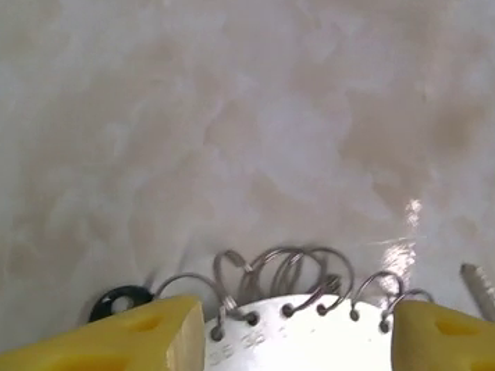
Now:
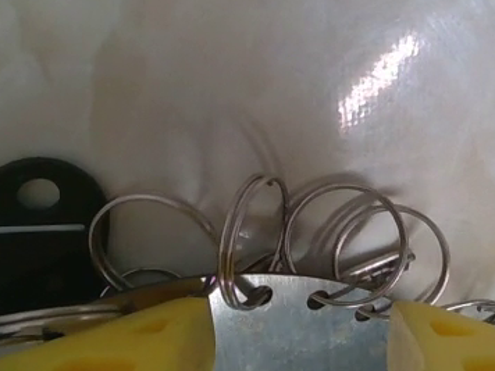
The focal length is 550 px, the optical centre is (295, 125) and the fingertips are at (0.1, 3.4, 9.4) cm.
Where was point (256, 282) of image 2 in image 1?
[247, 310]
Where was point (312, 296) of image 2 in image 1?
[282, 309]
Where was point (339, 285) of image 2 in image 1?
[299, 296]
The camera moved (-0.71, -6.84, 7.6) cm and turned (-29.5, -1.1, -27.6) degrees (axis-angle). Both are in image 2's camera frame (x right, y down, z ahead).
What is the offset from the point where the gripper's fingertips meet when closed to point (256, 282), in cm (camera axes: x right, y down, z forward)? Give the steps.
In image 1: (247, 310)
Lens distortion: small
Without the rotation = (247, 310) rotated by (29.5, 1.1, 27.6) degrees = (248, -10)
Disparity in y = -10 − 282 = -292 px
Pixels from centre = -10 − 125 = -135 px
Depth = (focal length × move down − pixels from centre × move ahead) / disparity = (550 × (-6.84) − (-135) × 7.6) / (-292) = (-3762 − (-1026)) / (-292) = -2736 / (-292) = 9.4 cm
Right of the camera = (x − centre x) × depth / focal length = (256 − 295) × 9.4 / 550 = -0.7 cm
Down from the camera = (y − centre y) × depth / focal length = (282 − 125) × 9.4 / 550 = 2.7 cm
From the fingertips = (right, down, depth) − fingertips = (-0.7, 2.7, 9.4) − (0.1, 3.4, 9.4) = (-0.8, -0.7, 0.0) cm
If I closed now, would that point be between the fingertips? yes
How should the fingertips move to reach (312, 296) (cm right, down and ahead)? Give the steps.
In image 1: (282, 309)
Lens distortion: small
Without the rotation = (282, 309) rotated by (29.5, 1.1, 27.6) degrees = (278, 5)
Disparity in y = 5 − 296 = -291 px
Pixels from centre = 5 − 125 = -120 px
Depth = (focal length × move down − pixels from centre × move ahead) / disparity = (550 × (-6.84) − (-120) × 7.6) / (-291) = (-3762 − (-912)) / (-291) = -2850 / (-291) = 9.8 cm
Right of the camera = (x − centre x) × depth / focal length = (312 − 295) × 9.8 / 550 = 0.3 cm
Down from the camera = (y − centre y) × depth / focal length = (296 − 125) × 9.8 / 550 = 3.0 cm
From the fingertips = (right, down, depth) − fingertips = (0.3, 3.0, 9.8) − (0.1, 3.4, 9.4) = (0.2, -0.4, 0.4) cm
If I closed now, would that point be between the fingertips? maybe
